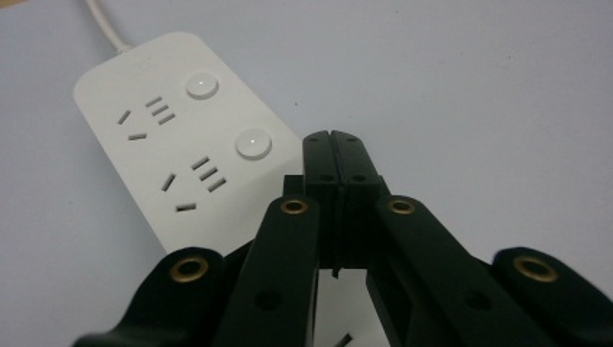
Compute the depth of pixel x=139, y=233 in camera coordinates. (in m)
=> roughly 0.15 meters
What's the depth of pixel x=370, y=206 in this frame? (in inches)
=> roughly 3 inches
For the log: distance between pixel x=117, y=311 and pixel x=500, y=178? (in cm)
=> roughly 19 centimeters
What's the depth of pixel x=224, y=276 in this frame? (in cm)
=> roughly 6 centimeters
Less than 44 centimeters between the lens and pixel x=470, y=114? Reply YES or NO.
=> YES
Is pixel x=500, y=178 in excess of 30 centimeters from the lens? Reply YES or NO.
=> NO
